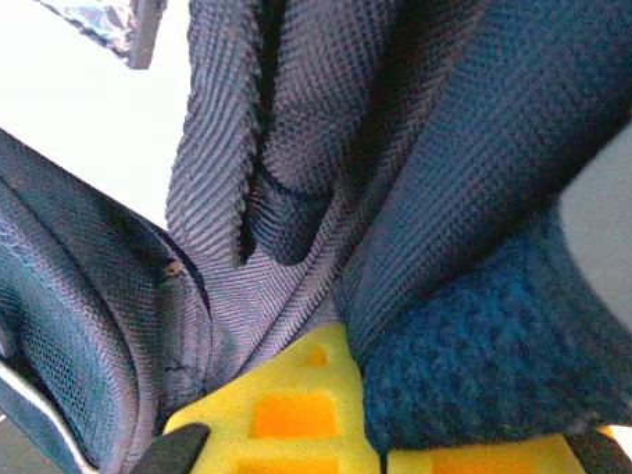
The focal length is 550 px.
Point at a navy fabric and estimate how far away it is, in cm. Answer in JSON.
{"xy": [514, 353], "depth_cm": 5.7}
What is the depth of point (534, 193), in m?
0.062
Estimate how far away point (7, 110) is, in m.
0.102
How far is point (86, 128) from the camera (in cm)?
9.7
